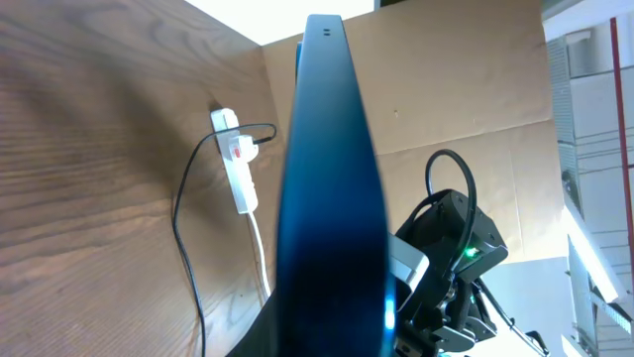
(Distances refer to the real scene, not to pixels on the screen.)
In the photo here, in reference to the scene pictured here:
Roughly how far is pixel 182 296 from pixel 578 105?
10.895ft

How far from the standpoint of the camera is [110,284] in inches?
12.91

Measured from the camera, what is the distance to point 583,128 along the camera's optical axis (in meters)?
2.676

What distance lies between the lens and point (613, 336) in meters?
2.887

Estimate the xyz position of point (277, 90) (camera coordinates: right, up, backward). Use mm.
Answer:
(-131, 278, -1013)

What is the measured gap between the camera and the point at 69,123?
31.8 cm

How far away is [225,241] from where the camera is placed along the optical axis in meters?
0.564

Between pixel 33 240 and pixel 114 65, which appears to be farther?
pixel 114 65

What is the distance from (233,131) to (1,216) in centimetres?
39.6

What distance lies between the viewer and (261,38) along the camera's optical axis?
3.013ft

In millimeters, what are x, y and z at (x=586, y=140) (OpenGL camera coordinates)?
(2254, 327, -2685)

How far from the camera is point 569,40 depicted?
8.561 ft

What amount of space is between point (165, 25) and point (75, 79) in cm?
22.8

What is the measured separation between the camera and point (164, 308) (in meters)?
0.395

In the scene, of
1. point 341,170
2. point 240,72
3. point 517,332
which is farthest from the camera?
point 240,72

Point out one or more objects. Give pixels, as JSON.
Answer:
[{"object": "black plug", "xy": [256, 141]}]

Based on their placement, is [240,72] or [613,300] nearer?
[240,72]

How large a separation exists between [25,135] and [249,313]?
45.0cm
